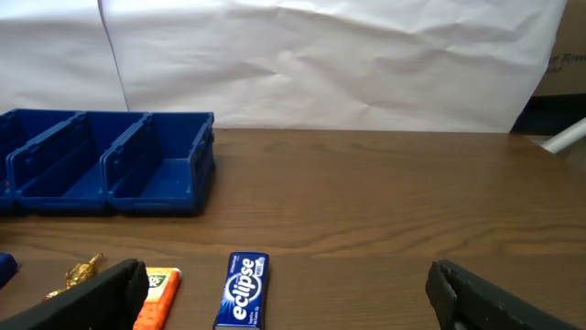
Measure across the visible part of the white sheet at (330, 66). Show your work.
True size ~ 81.3 cm
Edges: (119, 66), (547, 66)
Apparent size = 547 - 119 = 428 px
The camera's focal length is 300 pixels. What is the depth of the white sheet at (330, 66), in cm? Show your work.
Depth = focal length * true size / apparent size = 300 * 81.3 / 428 = 57.0 cm
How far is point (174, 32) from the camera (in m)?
0.518
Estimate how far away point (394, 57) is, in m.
0.557
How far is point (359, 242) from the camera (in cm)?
34.7
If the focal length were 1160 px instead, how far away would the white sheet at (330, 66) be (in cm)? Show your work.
Depth = focal length * true size / apparent size = 1160 * 81.3 / 428 = 220.3 cm
